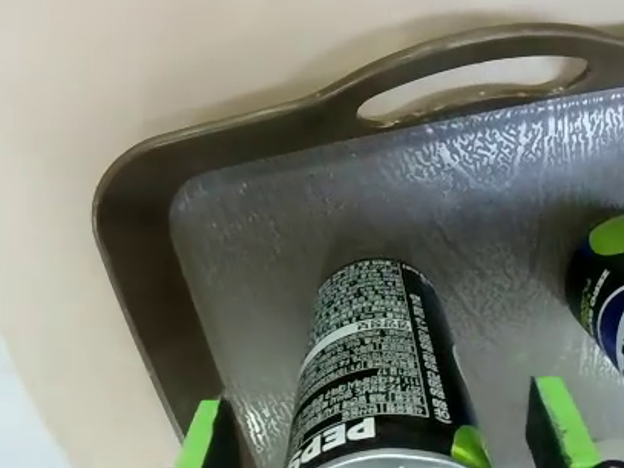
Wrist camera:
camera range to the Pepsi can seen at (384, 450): 4.1 inches
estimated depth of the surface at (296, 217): 8.3 inches
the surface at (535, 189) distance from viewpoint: 8.0 inches
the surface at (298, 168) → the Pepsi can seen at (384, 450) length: 4.8 inches
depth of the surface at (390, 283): 7.3 inches
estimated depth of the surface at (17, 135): 8.2 inches
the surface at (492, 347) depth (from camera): 9.0 inches
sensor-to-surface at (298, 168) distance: 8.1 inches
